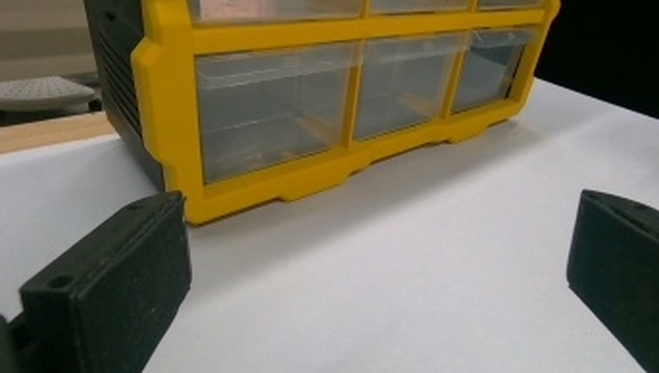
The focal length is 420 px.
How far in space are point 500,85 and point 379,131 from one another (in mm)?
180

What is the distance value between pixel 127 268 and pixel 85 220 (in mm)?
222

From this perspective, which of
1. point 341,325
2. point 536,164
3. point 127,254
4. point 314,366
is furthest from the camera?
point 536,164

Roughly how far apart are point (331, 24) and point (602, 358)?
233 millimetres

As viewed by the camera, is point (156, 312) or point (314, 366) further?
point (314, 366)

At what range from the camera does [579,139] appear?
444 millimetres

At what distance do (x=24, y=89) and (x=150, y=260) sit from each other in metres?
1.771

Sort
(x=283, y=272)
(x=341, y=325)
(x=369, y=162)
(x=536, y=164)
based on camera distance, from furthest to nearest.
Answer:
(x=536, y=164) → (x=369, y=162) → (x=283, y=272) → (x=341, y=325)

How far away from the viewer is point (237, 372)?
18.0 centimetres

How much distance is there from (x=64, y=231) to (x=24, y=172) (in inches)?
3.33

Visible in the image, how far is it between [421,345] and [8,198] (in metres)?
0.269

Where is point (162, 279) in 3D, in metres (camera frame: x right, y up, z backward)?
(-0.031, -0.018, -0.078)

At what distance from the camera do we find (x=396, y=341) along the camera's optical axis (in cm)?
20.4

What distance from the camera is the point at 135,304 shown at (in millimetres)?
70

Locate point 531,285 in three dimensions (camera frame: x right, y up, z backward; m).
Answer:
(0.120, -0.059, -0.247)

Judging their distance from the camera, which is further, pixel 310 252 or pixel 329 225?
pixel 329 225

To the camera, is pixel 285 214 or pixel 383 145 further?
pixel 383 145

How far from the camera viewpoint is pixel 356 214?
0.287 m

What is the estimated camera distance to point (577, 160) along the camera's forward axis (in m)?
0.401

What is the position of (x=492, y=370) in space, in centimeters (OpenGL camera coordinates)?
(7.7, -8.6, -19.5)

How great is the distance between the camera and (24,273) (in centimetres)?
21.2

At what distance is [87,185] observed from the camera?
28.7 cm

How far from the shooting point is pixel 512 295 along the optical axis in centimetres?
23.9
